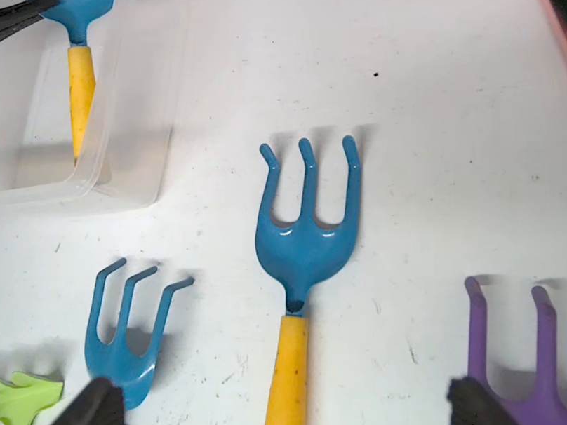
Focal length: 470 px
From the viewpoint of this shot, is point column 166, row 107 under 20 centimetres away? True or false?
false
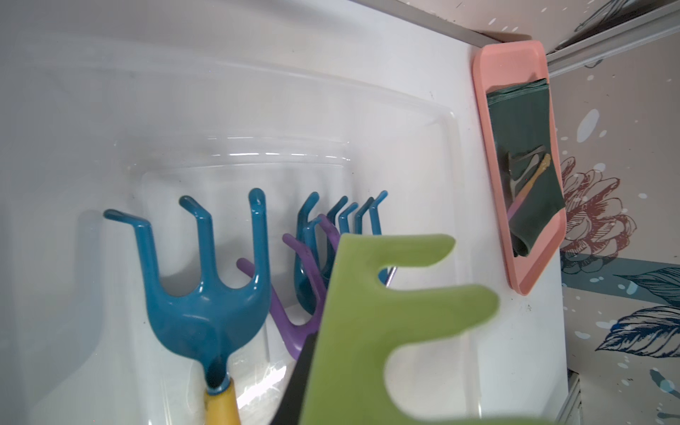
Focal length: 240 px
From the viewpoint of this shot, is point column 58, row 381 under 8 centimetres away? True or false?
false
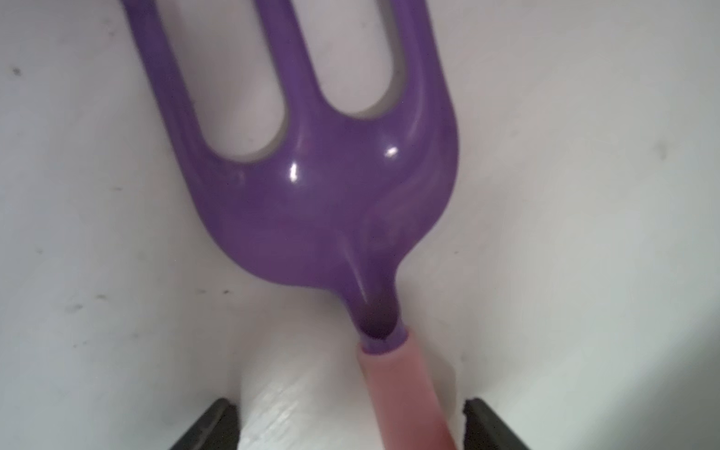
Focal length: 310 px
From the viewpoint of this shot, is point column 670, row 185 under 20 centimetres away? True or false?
true
